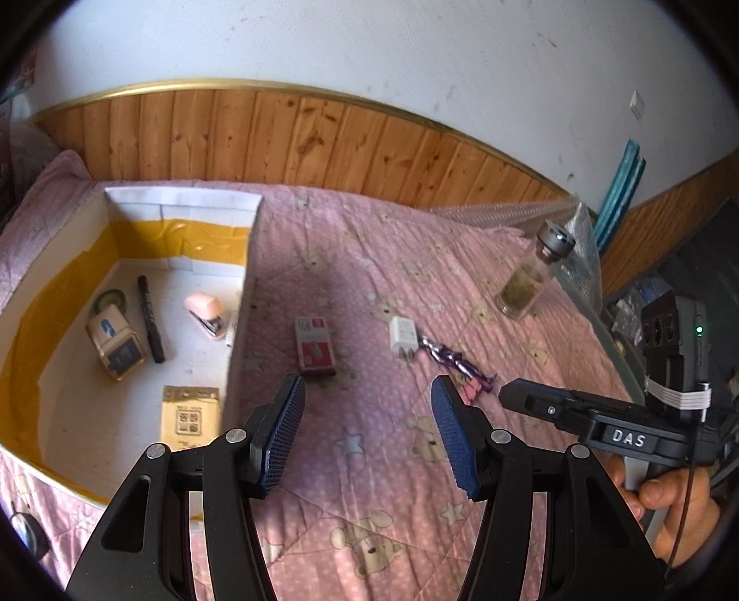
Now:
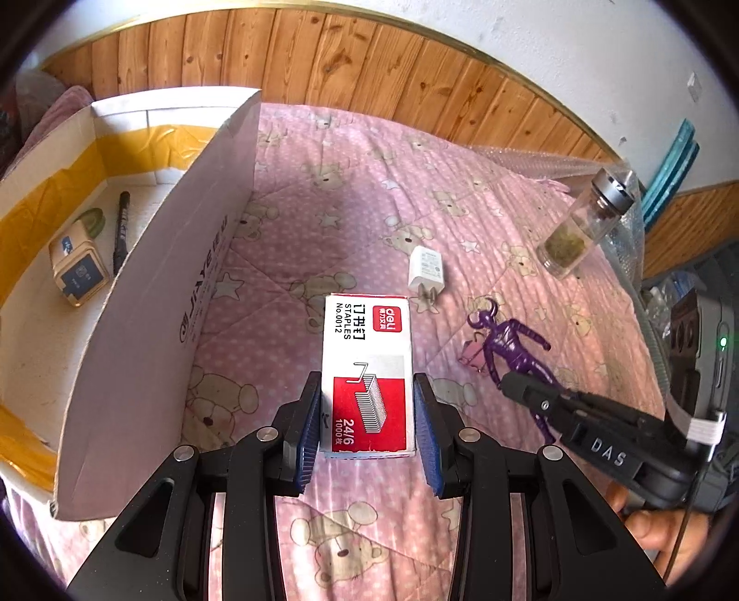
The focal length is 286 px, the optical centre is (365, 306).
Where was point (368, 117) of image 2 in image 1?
[340, 194]
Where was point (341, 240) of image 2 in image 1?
[335, 317]
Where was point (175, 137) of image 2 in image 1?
[187, 231]
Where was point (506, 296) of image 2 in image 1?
[470, 345]
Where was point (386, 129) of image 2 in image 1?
[357, 205]
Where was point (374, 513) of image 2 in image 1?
[390, 518]
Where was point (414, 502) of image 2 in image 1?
[417, 507]
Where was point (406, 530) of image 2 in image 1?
[415, 528]
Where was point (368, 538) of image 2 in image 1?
[388, 537]
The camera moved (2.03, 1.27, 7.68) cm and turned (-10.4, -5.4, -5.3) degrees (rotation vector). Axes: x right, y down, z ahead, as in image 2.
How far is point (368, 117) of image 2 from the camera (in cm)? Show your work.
Match in image 1: (340, 194)
Lens distortion: too large to triangulate
Depth by eye ~ 47.1 cm
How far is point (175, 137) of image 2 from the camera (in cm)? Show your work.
Match in image 1: (187, 231)
Lens distortion: too large to triangulate
Depth by eye ~ 20.6 cm
